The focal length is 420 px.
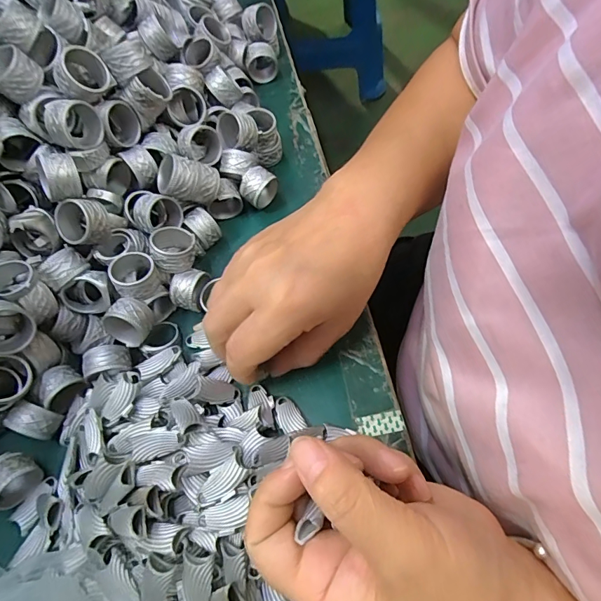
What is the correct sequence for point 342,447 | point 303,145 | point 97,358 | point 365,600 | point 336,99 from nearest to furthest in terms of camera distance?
point 365,600, point 342,447, point 97,358, point 303,145, point 336,99

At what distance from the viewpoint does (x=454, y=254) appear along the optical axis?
0.220 m

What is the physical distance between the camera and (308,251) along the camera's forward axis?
0.715 ft

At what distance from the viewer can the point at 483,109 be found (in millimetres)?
213

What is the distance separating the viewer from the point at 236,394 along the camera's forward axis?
0.266m

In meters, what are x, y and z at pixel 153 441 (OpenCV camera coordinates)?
(-0.080, 0.079, 0.235)

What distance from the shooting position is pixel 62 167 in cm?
25.8

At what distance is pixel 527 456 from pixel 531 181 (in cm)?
12.1

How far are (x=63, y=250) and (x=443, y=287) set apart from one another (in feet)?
0.756

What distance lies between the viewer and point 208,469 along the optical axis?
0.733 feet

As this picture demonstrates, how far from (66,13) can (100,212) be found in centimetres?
12.9

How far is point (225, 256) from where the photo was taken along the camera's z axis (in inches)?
12.56

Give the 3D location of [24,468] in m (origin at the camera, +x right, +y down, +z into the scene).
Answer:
(-0.156, 0.096, 0.246)

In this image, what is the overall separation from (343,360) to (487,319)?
0.097 m

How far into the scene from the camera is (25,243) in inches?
10.79

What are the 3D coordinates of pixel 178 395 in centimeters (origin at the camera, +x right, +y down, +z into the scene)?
(-7.2, 5.8, 25.5)

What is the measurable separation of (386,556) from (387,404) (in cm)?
12.4

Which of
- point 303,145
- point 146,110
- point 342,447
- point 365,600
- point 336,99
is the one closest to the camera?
point 365,600

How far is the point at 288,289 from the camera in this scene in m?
0.206

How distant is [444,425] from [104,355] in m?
0.213

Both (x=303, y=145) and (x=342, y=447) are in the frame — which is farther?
(x=303, y=145)

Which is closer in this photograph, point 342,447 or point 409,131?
point 342,447

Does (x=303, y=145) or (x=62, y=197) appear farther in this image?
(x=303, y=145)
